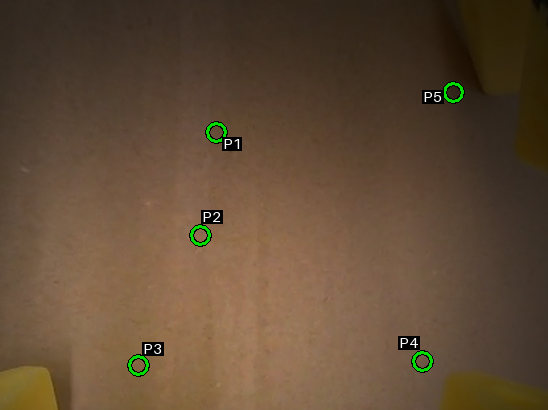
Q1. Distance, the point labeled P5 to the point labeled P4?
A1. roughly 3.4 inches

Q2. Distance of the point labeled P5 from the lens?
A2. roughly 7.3 inches

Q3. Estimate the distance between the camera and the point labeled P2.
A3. roughly 5.6 inches

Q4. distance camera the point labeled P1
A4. roughly 5.8 inches

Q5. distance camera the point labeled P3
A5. roughly 5.2 inches

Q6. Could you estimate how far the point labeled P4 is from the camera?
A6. roughly 6.4 inches

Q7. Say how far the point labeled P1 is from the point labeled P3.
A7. roughly 2.4 inches

